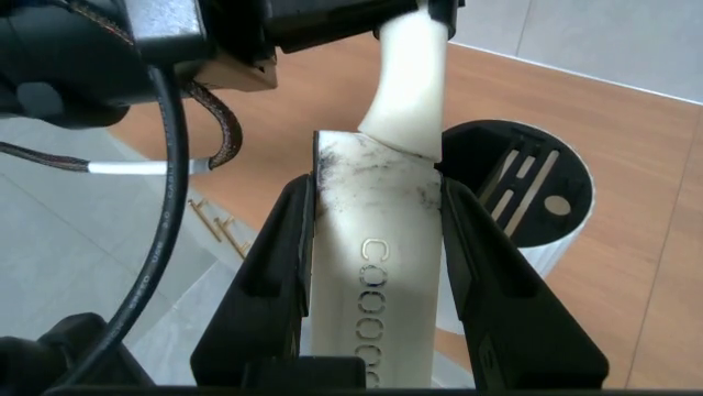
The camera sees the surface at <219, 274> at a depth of 141.0cm.
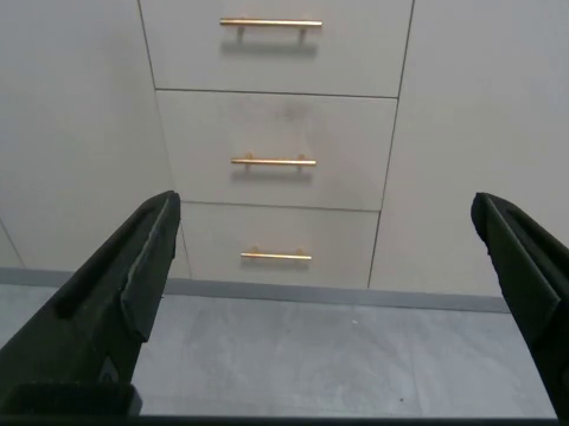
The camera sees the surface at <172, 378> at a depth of 82.5cm.
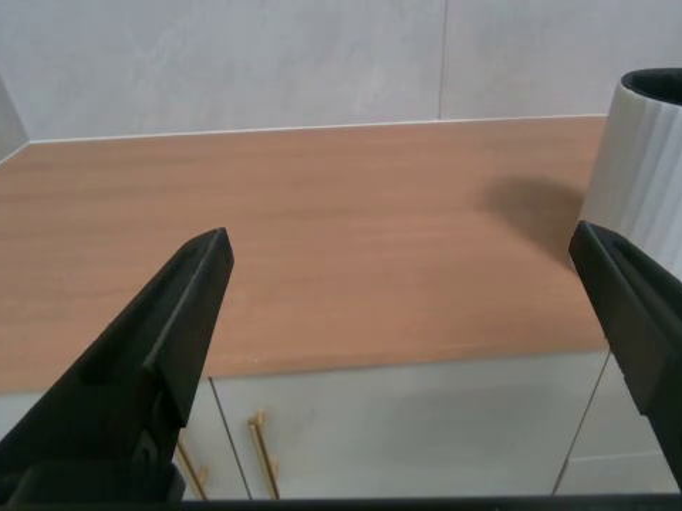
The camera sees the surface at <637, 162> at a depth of 37.5cm.
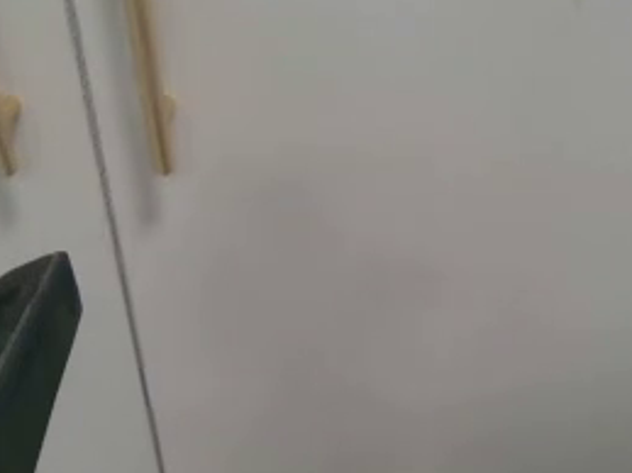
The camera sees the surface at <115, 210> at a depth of 43.7cm.
